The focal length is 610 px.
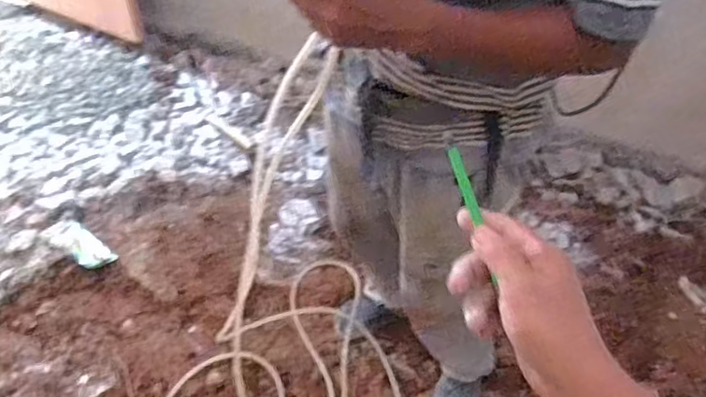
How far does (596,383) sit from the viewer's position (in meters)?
0.36

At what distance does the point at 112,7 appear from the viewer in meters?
2.24

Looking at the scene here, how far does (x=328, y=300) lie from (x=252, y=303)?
0.21m

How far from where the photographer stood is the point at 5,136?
2006 mm

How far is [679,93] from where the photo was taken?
2.04 metres

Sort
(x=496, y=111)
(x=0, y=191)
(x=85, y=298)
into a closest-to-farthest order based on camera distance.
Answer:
(x=496, y=111)
(x=85, y=298)
(x=0, y=191)

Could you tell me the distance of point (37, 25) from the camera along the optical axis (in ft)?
8.07

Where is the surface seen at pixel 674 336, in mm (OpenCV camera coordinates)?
(788, 340, 1549)

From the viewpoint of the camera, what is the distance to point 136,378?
143.7 cm

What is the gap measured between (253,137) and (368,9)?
1423mm

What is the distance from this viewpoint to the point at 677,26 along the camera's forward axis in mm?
1954

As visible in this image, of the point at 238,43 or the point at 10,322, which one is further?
the point at 238,43

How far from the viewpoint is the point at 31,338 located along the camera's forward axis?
59.55 inches

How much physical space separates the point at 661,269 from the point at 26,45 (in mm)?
2389

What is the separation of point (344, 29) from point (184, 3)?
1.86 metres

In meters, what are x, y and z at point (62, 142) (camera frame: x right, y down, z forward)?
(-0.983, -0.189, 1.995)

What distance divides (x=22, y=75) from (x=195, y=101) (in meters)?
0.71

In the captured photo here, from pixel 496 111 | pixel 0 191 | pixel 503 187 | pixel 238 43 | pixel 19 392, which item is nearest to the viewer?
pixel 496 111

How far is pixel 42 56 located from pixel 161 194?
0.96 meters

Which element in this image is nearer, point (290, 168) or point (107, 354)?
point (107, 354)

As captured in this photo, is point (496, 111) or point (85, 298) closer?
point (496, 111)

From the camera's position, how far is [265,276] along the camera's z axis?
170.1 cm

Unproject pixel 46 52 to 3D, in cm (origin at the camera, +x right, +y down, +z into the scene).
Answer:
(-121.5, -57.7, 232.9)
